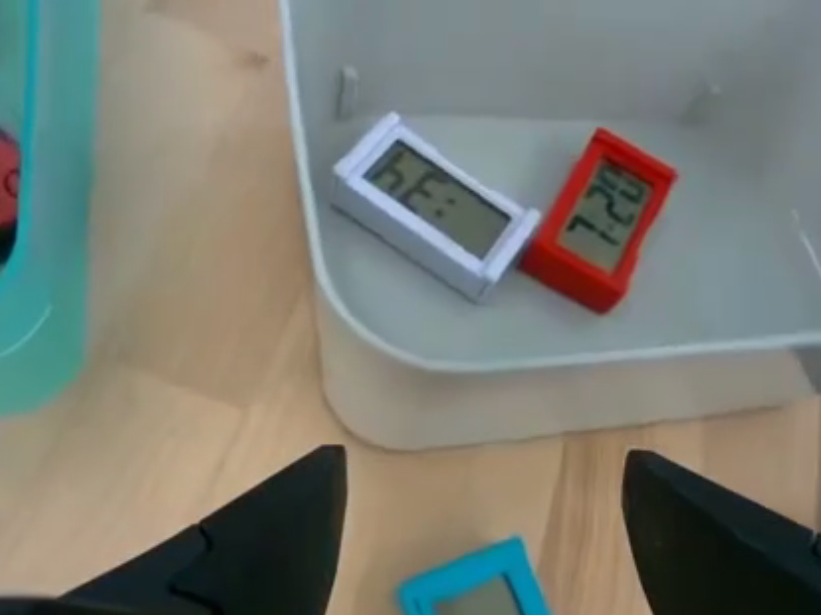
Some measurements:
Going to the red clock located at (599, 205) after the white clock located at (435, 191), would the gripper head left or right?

Right

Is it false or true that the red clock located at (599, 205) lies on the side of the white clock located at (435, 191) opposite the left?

True

